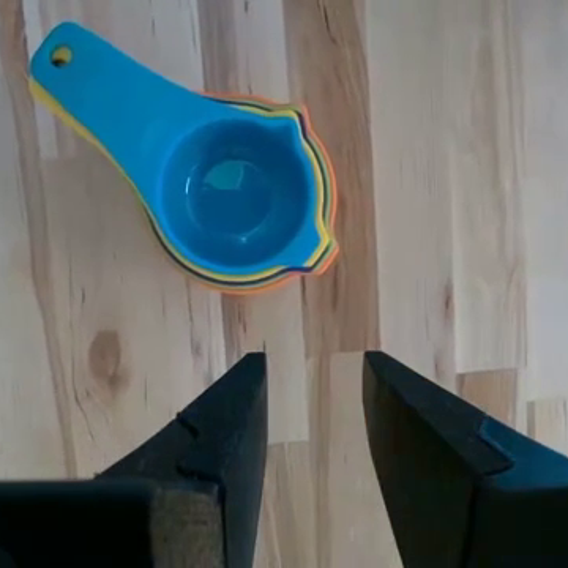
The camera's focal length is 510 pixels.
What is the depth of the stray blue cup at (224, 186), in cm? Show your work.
Actual size ≈ 11.9 cm
Edges: (62, 117), (324, 229)
Size in the image = √((324 - 62)² + (229 - 117)²) = 285 px
Depth = focal length · actual size / size in the image = 510 · 11.9 / 285 = 21.3 cm
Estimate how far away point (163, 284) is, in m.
0.280
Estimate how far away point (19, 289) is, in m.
0.273
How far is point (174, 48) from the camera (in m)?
0.266
